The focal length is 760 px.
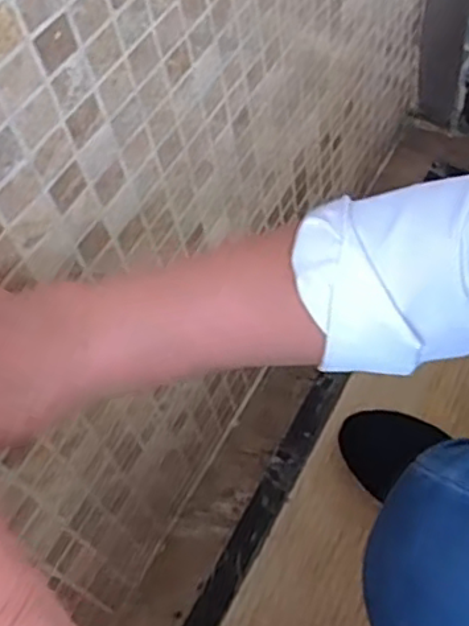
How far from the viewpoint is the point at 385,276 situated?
0.357m

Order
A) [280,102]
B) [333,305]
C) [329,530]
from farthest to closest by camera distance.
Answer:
1. [329,530]
2. [280,102]
3. [333,305]

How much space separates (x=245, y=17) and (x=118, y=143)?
154 mm

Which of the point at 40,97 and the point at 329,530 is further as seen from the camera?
the point at 329,530

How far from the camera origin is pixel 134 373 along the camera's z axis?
0.376m

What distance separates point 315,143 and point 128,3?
38.2 cm

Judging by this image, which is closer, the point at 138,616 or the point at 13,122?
the point at 13,122

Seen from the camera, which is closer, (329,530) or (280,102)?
(280,102)

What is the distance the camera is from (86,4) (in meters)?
0.380

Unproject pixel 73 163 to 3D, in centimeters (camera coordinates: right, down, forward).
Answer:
(-9.0, -8.5, 43.1)

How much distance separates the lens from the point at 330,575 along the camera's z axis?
78.6 cm

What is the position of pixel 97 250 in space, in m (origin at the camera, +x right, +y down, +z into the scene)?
(-0.085, -0.041, 0.491)

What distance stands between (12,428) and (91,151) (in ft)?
0.546

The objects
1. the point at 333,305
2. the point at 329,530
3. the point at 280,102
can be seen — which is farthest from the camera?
the point at 329,530

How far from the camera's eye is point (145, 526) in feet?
2.535

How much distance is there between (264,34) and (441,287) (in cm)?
30.6

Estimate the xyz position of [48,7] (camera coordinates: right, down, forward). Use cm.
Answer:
(-9.0, -14.7, 36.0)

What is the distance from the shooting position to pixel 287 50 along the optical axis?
613 millimetres

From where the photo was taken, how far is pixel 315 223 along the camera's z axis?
0.369 metres

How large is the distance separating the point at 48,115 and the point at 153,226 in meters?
0.160

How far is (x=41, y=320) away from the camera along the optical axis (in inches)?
14.46

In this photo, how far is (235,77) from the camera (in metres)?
0.557

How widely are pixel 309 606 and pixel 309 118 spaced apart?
46.6 centimetres
